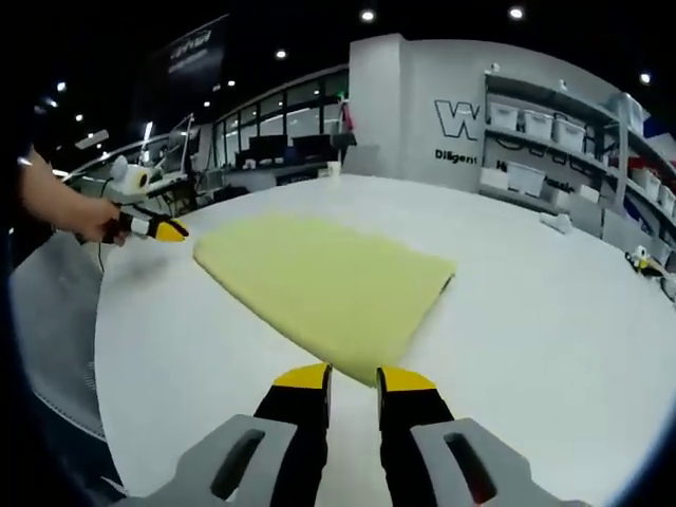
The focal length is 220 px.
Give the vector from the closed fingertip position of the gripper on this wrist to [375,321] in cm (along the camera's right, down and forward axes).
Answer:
(1.1, -0.5, 6.6)

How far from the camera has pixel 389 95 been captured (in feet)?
6.592

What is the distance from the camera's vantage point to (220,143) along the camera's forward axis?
203.82 inches

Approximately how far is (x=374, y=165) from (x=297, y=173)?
85.8 cm

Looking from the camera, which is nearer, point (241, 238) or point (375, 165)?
point (241, 238)

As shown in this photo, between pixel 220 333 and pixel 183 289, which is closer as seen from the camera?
pixel 220 333

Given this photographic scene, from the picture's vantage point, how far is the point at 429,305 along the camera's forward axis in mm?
210

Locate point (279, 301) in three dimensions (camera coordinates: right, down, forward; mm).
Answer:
(-73, 38, 221)

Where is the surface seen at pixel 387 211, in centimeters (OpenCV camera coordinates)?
(8.7, -12.6, 51.7)

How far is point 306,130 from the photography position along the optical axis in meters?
3.698

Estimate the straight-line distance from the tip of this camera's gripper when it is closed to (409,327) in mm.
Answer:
68

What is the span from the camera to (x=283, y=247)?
1.086 feet

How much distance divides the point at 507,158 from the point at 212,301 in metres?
2.713

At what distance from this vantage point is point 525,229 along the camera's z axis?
1.532 feet

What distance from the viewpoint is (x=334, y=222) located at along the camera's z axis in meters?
0.440

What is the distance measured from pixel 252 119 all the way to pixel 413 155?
14.425ft

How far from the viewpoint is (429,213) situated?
0.512 metres

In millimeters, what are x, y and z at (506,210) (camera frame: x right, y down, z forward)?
(552, -192, 638)

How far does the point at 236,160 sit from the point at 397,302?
316.9 centimetres

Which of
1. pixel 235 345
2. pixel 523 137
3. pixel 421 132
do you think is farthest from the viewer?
pixel 421 132

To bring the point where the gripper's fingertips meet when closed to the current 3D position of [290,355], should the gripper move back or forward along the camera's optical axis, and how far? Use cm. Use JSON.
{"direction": "forward", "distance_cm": 3.6}

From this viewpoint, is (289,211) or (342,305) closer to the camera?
(342,305)

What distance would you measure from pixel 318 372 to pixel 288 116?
499.8 centimetres

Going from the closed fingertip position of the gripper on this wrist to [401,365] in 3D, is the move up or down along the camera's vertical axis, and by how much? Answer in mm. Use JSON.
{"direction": "down", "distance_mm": 21}

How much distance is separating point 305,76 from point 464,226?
174.96 inches

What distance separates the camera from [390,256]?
30.6 centimetres

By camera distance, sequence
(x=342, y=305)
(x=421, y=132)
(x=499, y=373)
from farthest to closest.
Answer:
(x=421, y=132) → (x=342, y=305) → (x=499, y=373)
